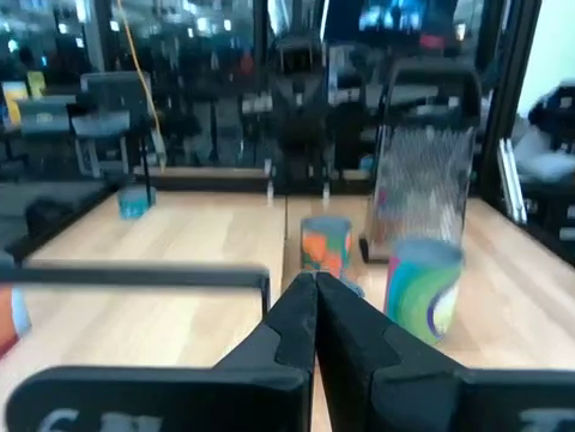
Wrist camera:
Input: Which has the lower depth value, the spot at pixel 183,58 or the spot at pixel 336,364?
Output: The spot at pixel 336,364, by the look of it.
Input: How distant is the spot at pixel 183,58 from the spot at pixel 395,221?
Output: Just about 299.9 cm.
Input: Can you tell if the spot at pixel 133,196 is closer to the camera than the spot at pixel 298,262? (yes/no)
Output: No.
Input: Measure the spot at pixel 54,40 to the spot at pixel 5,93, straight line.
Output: 100.2 cm or so.
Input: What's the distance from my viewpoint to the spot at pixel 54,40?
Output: I'd say 281.0 cm.
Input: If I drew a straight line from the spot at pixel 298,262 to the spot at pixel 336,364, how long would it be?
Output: About 42.8 cm, straight-line.
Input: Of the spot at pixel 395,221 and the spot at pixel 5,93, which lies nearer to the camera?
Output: Should be the spot at pixel 395,221.
